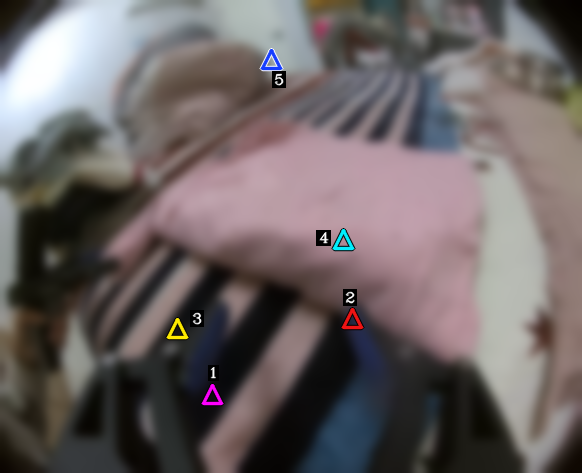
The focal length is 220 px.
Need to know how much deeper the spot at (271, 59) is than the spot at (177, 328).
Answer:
209.5 cm
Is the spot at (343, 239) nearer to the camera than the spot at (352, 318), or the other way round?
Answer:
the spot at (352, 318)
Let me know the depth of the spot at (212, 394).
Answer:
12.6 cm
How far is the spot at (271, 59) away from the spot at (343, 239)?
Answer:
334.3 cm
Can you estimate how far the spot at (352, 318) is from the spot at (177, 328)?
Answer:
14.4 cm
